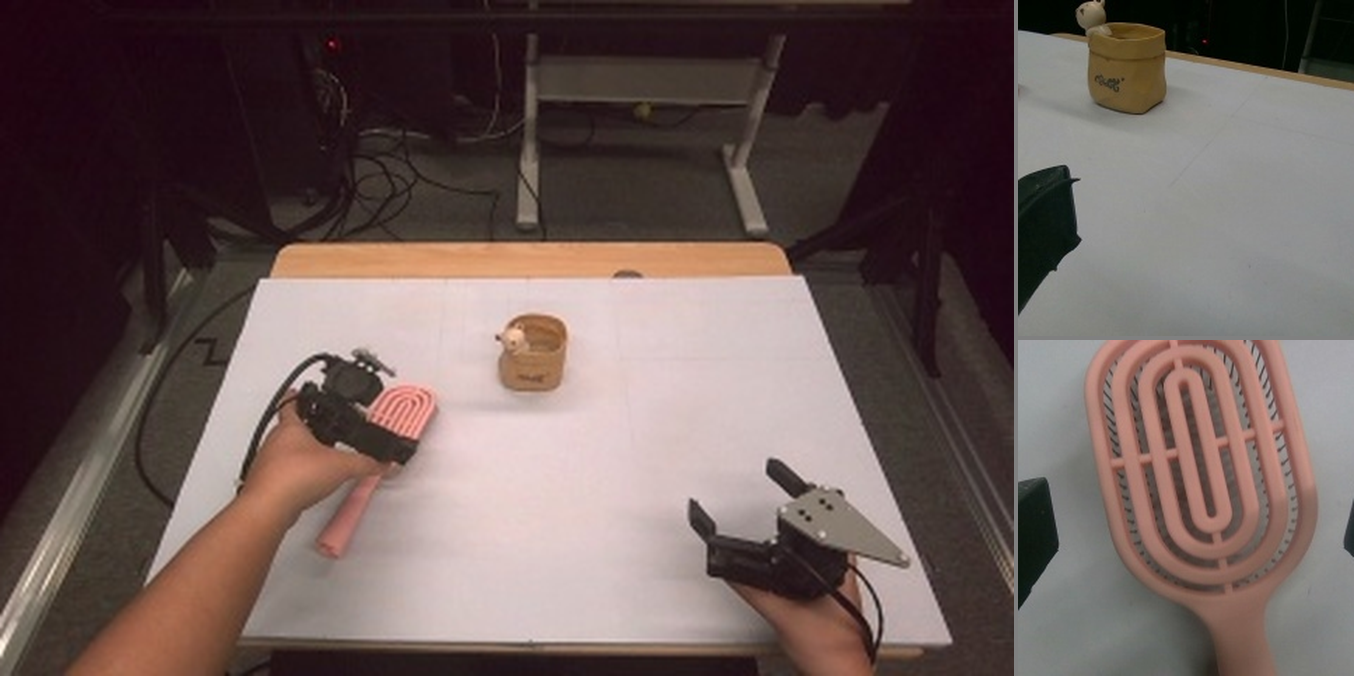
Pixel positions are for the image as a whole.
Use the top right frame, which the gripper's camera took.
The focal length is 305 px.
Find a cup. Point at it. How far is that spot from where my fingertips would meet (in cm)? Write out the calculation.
Where the fingertips would meet: at (1221, 185), depth ≈ 11.2 cm
Cup: at (1126, 66), depth ≈ 29.4 cm
Forward = object depth − fingertip depth = 29.4 − 11.2 = 18.2 cm
Right of the fingertips ≈ -7.8 cm
Down from the fingertips ≈ -10.5 cm
Straight-line distance = √(forward² + right² + down²) = √(18.2² + (-7.8)² + (-10.5)²) = 22.4 cm
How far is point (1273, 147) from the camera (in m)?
0.28
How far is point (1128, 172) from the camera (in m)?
0.24
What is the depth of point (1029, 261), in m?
0.07
